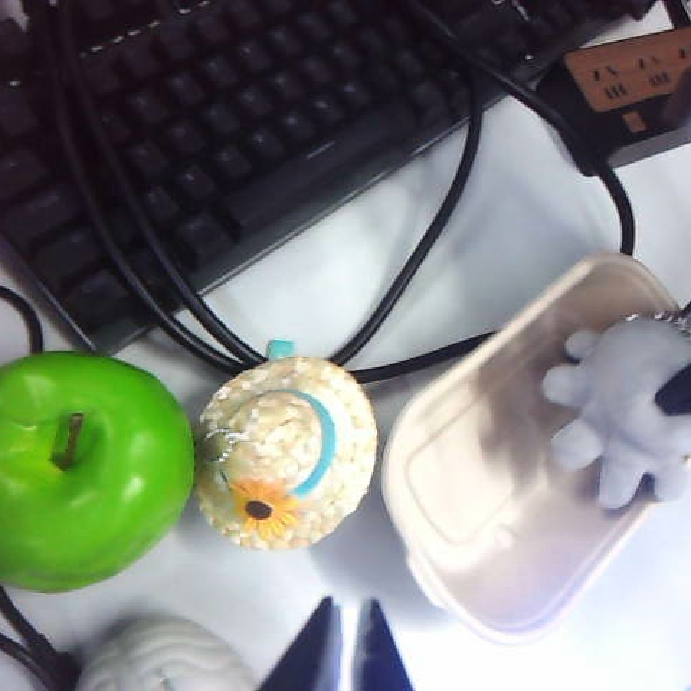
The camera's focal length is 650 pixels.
Q1. How much left-right adjustment before the fingers are lined up with the lunch box at (x=474, y=477) (centimetres)? Reply in plain English.
A1. The left/right displacement of the lunch box at (x=474, y=477) relative to the tool tip is 3.7 cm to the right.

